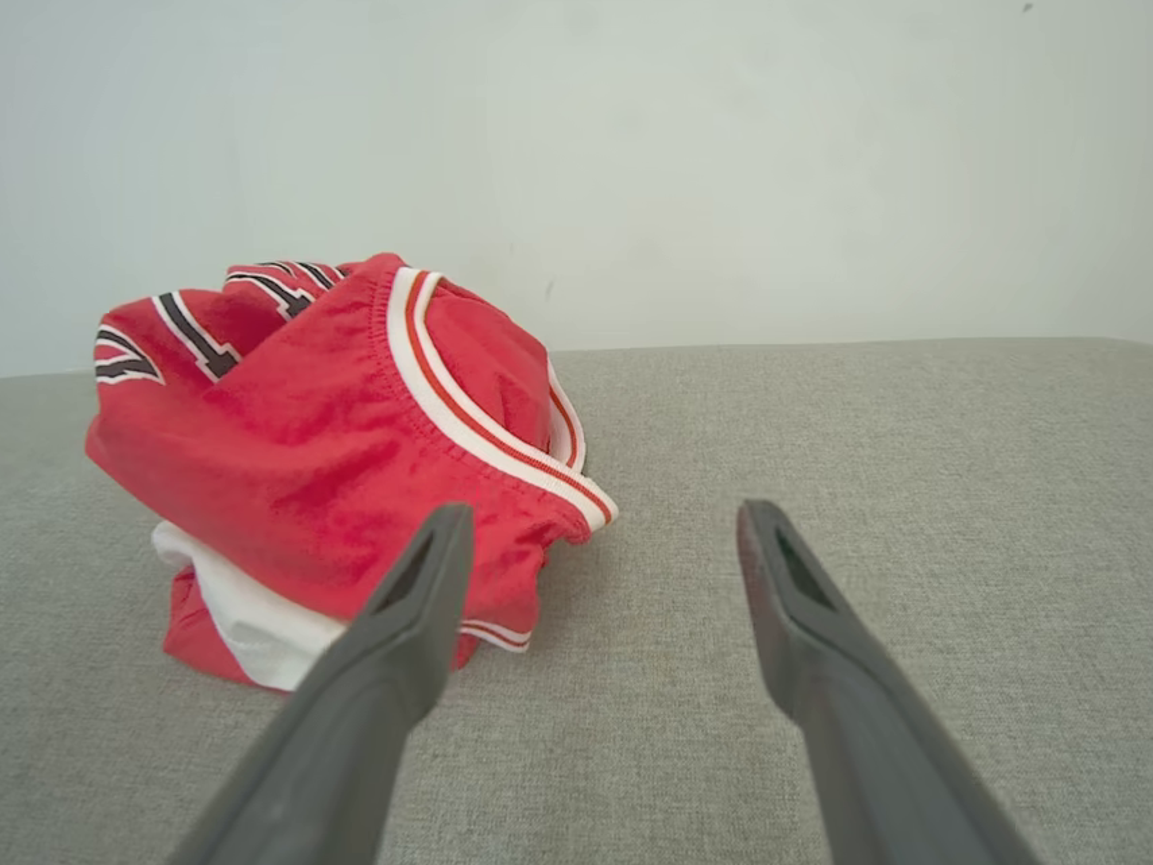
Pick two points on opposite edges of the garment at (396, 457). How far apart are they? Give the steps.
Physical size ~ 16.0 cm
Edges: (136, 497), (582, 430)
Apparent size = sqrt((582 - 136)**2 + (497 - 430)**2) = 451 px
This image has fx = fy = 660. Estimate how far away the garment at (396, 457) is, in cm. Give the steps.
Depth = focal length * physical size / apparent size = 660 * 16.0 / 451 = 23.4 cm
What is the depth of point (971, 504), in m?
0.29
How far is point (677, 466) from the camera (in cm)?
32.1
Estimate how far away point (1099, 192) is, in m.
0.54
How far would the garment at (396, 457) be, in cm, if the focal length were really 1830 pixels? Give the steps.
Depth = focal length * physical size / apparent size = 1830 * 16.0 / 451 = 64.9 cm
